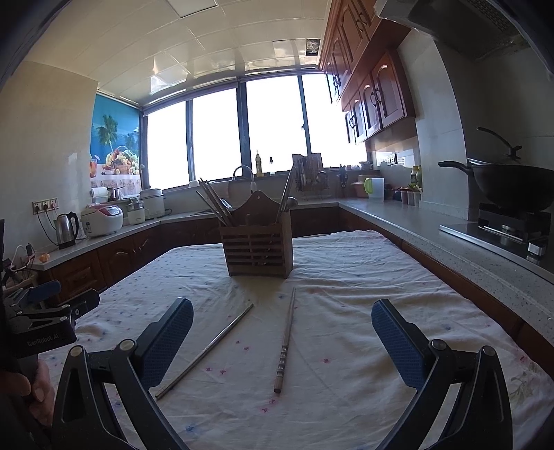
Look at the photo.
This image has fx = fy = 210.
Query: As seen in the photo, which lies farther from the camera: the spot at pixel column 322, row 404 or the spot at pixel column 212, row 283? Answer in a sentence.
Result: The spot at pixel column 212, row 283 is the more distant one.
Query: How far does the spot at pixel column 117, row 335 lie from the point of view of this shot? Answer in a sentence.
Result: It's about 240 mm away.
Query: camera to the spot at pixel column 243, row 356 distance pls
Tell me briefly.
Result: Roughly 225 mm from the viewpoint.
Query: Which has the larger distance to the camera, the spot at pixel column 370, row 194 or the spot at pixel column 134, row 169? Answer in a sentence.
Result: The spot at pixel column 134, row 169 is more distant.
Query: In three-dimensional space, how far apart are the spot at pixel column 370, row 194 and the spot at pixel column 322, row 404? Answer in a sentence.
Result: It comes to 1342 mm.
Query: Any idea how far the spot at pixel column 279, row 212 is from the spot at pixel column 117, row 335? Tell me briefly.
Result: Best guess: 384 mm.
